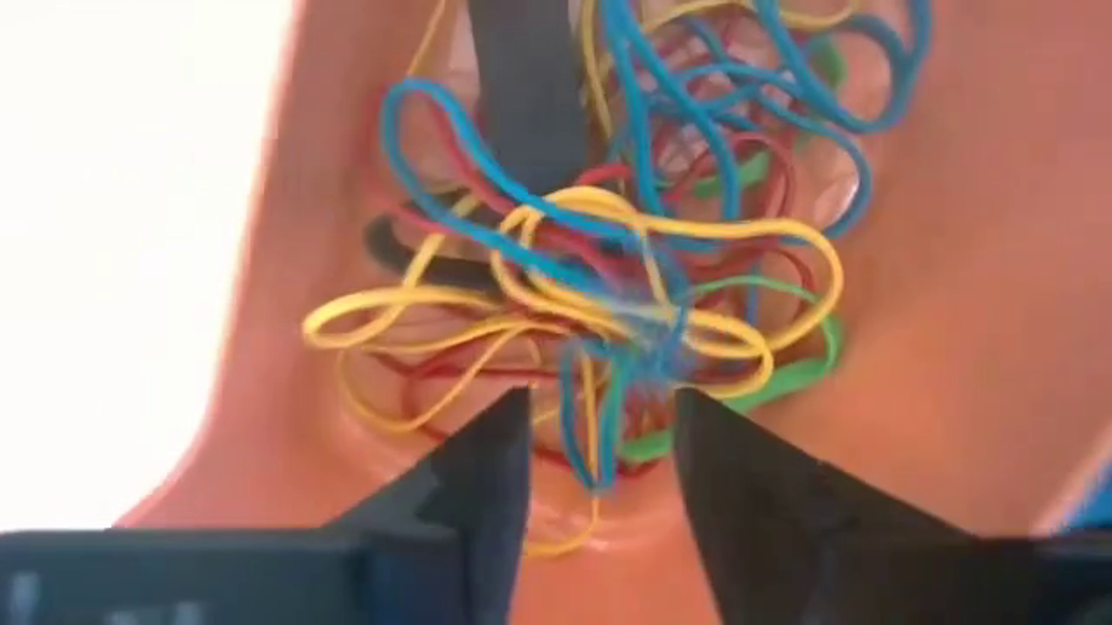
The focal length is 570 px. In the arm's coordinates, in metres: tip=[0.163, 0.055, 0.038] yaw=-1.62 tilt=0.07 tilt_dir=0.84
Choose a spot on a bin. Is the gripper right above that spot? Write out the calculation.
Bin: pixel (940, 330)
Going straight down, the gripper lands at: (606, 351)
Offset right in the picture ≈ 0.067 m
Offset up in the picture ≈ 0.012 m
Picture right, in the arm's axes = (cos(yaw), sin(yaw)) = (cos(-1.62), sin(-1.62)) = (-0.049, -0.999)
Picture up, in the arm's axes = (-sin(yaw), cos(yaw)) = (0.999, -0.049)
Move = offset right × picture right + offset up × picture up = 0.067 × (-0.049, -0.999) + 0.012 × (0.999, -0.049) = (0.009, -0.068) m
Target = tip + move = (0.163, 0.055) + (0.009, -0.068) = (0.172, -0.013) m
Distance to move = √(0.009² + (-0.068)²) = 0.069 m
Lined up (within 0.02 m)? 0.069 ≥ 0.02, so no
